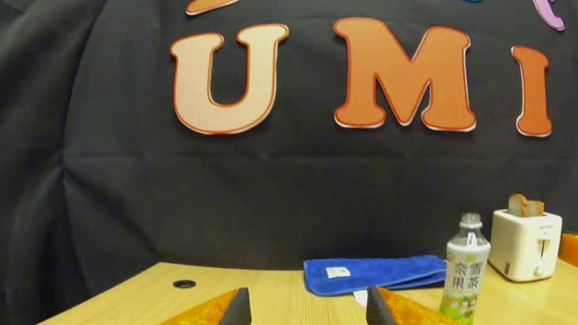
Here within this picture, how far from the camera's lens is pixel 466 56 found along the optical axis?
0.60 metres

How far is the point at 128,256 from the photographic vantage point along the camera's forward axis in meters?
0.68

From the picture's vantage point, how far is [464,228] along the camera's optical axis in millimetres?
304

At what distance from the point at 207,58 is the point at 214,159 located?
1.053ft

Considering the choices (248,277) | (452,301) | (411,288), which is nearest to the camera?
(452,301)

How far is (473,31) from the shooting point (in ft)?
1.96

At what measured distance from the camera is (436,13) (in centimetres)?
61.0

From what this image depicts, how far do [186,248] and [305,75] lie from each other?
0.62 m

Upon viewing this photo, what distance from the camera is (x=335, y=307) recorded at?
1.609 ft

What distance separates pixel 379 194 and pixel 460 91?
1.219 ft

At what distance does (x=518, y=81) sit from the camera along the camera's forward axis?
0.57 m

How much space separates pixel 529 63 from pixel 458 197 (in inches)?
21.13

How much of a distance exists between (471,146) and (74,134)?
3.501ft

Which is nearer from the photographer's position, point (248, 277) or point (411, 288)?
point (411, 288)

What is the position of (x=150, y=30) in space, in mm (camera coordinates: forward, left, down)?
(695, 429, -462)

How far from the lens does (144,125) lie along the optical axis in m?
0.70

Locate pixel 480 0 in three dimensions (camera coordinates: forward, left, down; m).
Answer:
(0.582, -0.586, -0.594)

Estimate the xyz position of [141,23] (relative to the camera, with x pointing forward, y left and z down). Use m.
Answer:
(0.687, 0.466, -0.496)

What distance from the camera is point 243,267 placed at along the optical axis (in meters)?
0.71

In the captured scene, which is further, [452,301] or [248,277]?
[248,277]

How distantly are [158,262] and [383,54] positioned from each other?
2.966 ft

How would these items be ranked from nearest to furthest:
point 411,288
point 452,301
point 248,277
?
point 452,301 → point 411,288 → point 248,277
